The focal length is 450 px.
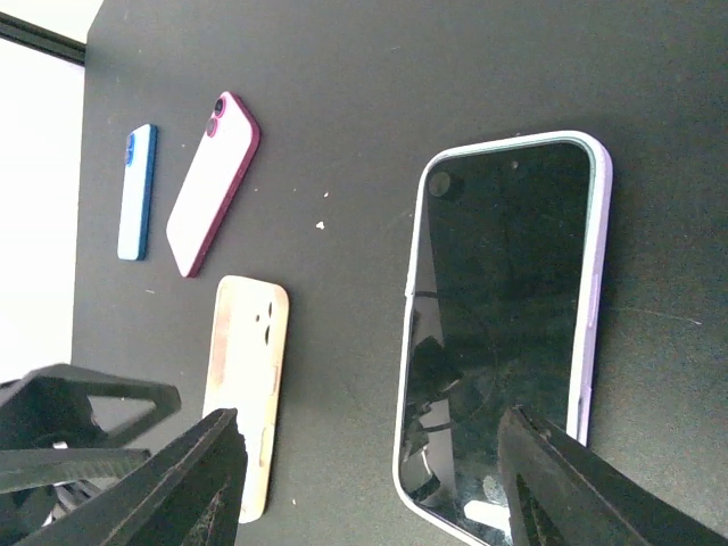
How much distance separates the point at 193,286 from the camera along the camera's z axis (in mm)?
374

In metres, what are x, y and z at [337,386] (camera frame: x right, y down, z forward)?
(-0.012, 0.060, 0.238)

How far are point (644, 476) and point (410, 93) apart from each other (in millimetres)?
181

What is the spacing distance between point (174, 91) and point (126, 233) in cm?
16.4

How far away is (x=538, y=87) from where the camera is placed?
169mm

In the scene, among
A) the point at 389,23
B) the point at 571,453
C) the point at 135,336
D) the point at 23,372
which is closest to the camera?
the point at 571,453

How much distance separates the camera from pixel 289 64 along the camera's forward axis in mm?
293

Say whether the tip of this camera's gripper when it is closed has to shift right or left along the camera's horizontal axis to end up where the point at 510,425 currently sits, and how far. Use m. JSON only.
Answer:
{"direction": "right", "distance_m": 0.027}

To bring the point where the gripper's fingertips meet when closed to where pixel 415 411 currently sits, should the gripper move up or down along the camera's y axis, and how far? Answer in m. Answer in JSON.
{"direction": "down", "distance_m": 0.024}

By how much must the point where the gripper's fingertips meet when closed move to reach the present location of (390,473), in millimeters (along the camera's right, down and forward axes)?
(12, 60, 112)

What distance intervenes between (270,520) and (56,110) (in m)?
0.80

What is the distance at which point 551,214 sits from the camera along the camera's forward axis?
5.90 inches

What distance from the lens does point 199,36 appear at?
0.40m

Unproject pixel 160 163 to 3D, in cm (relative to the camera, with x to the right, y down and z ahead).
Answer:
(-20.2, -11.3, 45.1)

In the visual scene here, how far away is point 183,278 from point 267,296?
0.477 ft

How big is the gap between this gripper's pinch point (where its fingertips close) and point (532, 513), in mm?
34

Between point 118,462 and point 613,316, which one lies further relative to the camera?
point 118,462

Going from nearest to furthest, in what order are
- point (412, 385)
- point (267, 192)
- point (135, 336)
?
1. point (412, 385)
2. point (267, 192)
3. point (135, 336)

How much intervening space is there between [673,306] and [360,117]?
0.561ft

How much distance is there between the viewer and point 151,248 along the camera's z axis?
0.45 meters

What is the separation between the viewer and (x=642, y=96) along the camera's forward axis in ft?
0.47

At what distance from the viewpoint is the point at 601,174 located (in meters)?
0.14

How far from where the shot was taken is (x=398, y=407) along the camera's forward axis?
0.19 m

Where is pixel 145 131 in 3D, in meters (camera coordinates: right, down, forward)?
(-0.228, -0.152, 0.469)

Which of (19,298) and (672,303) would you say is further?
(19,298)

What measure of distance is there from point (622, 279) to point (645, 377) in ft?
0.10

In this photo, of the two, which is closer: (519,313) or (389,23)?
(519,313)
